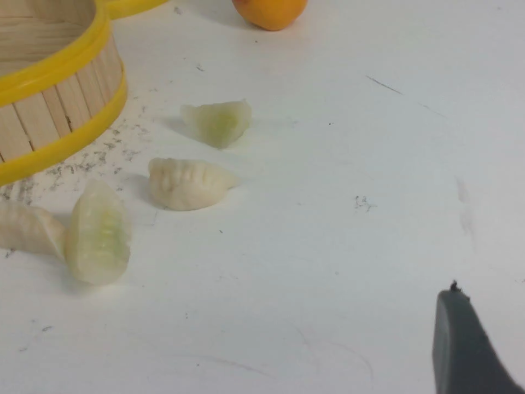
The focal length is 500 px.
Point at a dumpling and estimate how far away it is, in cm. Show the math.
Location: (190, 184)
Edges: (148, 182), (231, 188)
Apparent size = √((231 − 148)² + (188 − 182)²) = 83 px
Physical size ≈ 5.2 cm
Depth = focal length × physical size ÷ apparent size = 500 × 5.2 ÷ 83 = 31.3 cm
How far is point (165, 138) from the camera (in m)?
0.370
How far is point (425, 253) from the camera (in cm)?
28.2
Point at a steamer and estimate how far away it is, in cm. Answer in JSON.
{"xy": [36, 118], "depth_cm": 32.2}
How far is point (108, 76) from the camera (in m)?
0.371
